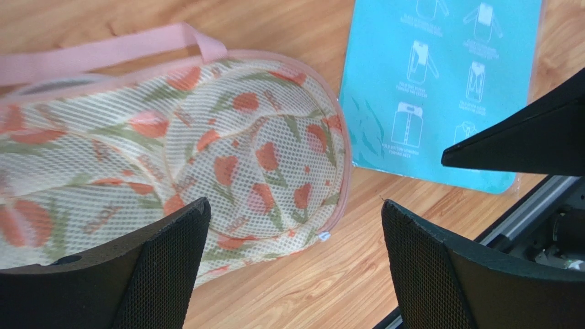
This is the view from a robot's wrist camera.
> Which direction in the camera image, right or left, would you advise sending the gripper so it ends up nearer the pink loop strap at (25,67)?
left
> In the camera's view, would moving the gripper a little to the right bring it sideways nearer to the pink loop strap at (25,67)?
no
